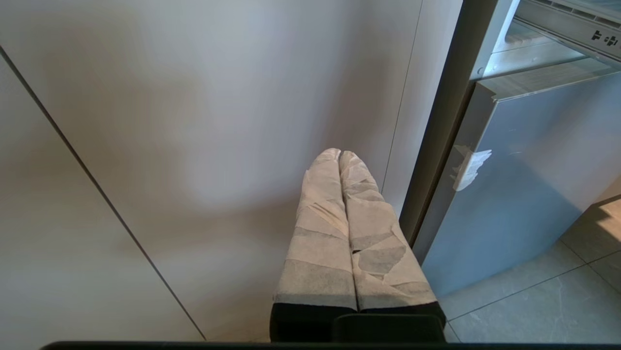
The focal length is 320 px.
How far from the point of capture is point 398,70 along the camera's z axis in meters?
0.457

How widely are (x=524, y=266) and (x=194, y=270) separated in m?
1.122

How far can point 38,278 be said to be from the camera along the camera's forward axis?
46.4 cm

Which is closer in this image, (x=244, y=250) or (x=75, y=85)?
(x=75, y=85)

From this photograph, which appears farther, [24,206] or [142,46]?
[24,206]

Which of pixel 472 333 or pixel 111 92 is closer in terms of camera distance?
pixel 111 92

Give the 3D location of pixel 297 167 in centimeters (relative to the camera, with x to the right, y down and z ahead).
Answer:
(-2.1, -2.1, 51.2)

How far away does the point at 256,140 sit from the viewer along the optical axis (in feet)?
1.463

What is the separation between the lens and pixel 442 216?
0.641m

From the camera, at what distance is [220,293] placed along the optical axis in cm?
68.5

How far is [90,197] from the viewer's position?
1.339 ft

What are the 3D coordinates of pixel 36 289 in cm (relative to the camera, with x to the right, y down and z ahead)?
(-41.5, 16.4, 47.7)

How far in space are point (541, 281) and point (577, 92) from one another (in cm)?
84.3

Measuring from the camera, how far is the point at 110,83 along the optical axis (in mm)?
329

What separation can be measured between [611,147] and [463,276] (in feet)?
1.630

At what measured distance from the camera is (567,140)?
598 mm

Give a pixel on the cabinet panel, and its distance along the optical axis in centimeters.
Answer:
(194,122), 39.3 centimeters

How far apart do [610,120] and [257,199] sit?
691mm
